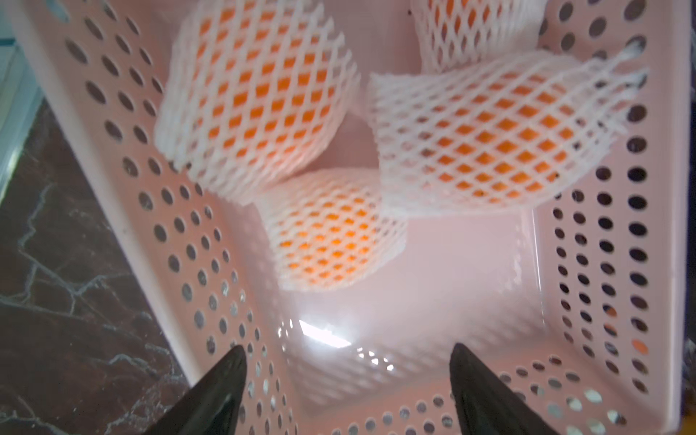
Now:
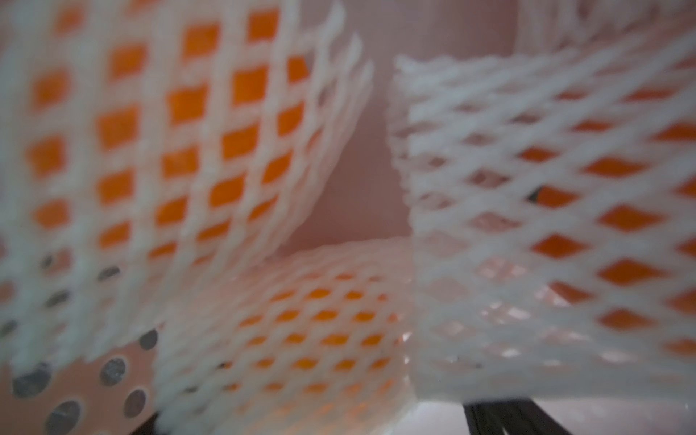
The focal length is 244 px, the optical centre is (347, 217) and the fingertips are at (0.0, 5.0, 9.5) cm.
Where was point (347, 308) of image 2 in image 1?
[351, 195]
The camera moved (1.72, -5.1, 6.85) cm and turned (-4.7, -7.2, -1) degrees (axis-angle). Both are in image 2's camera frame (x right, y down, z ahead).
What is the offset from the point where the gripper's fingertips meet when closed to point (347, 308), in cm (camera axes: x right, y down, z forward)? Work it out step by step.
In image 1: (351, 195)
Lens distortion: small
With the camera's turn undone = (351, 195) rotated by (4.7, 7.2, 1) degrees = (383, 175)
Parallax in y = 175 − 308 = -133 px
Pixels from centre = 175 − 217 = -42 px
Depth = (focal length × move down − pixels from centre × move ahead) ÷ parallax = (244 × (-5.1) − (-42) × 6.85) ÷ (-133) = (-1244.4 − (-287.7)) ÷ (-133) = -956.7 ÷ (-133) = 7.2 cm
Right of the camera ≈ 0.0 cm
Down from the camera ≈ 2.5 cm
Offset = (right, down, depth) − fingertips = (0.0, 2.5, 7.2) − (0.0, 5.0, 9.5) = (0.0, -2.5, -2.3) cm
Between the fingers? no
